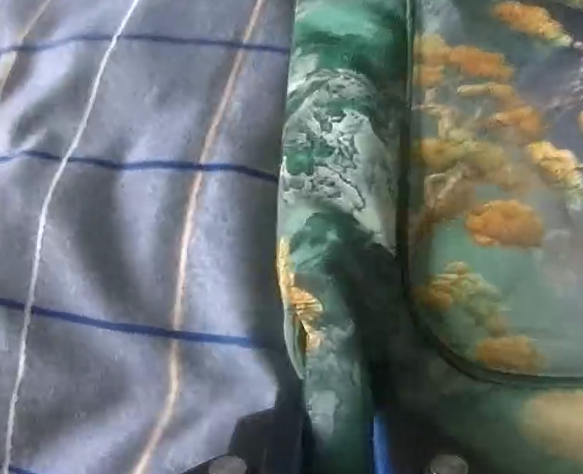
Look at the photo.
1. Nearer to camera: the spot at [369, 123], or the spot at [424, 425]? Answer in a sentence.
Depth-wise, of the spot at [369, 123] and the spot at [424, 425], the nearer is the spot at [424, 425].
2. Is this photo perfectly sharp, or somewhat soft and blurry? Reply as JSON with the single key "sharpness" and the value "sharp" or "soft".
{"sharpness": "soft"}
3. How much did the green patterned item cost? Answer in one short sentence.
I can't tell its price from the photo.
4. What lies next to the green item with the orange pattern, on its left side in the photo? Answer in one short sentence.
A greyish fabric with blue, white and orange lines lies next to it.
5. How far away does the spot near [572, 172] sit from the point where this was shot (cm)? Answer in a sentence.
The camera is separated from the spot near [572, 172] by 11.4 cm.
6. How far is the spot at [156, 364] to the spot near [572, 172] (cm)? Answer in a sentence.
The distance of the spot at [156, 364] from the spot near [572, 172] is about 12.2 cm.
